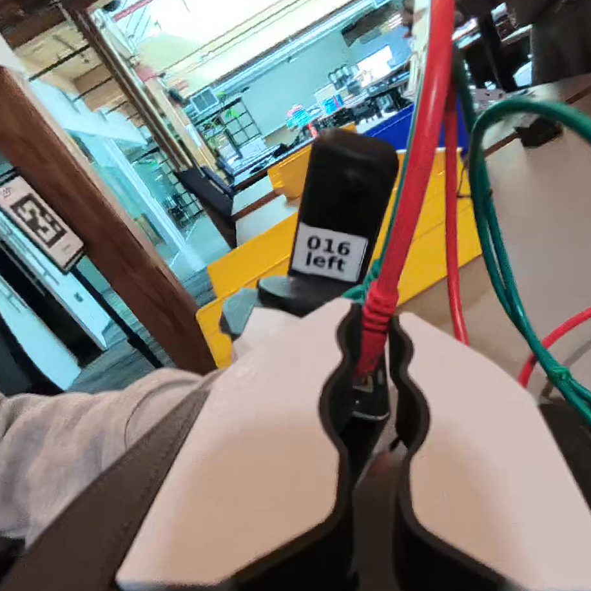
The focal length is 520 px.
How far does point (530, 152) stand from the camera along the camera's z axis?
714 mm

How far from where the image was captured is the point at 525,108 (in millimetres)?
189

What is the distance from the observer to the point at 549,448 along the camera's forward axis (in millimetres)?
78

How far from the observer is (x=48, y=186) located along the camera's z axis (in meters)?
1.928

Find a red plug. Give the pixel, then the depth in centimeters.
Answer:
(376, 316), 13.2 centimeters

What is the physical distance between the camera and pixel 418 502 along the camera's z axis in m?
0.071

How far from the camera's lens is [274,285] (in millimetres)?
278

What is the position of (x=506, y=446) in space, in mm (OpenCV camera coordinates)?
(36, 25, 79)

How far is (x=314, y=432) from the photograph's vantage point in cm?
8.7

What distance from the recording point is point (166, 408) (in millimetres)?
364

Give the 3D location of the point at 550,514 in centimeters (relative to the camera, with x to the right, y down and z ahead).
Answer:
(3.7, 3.2, 6.7)
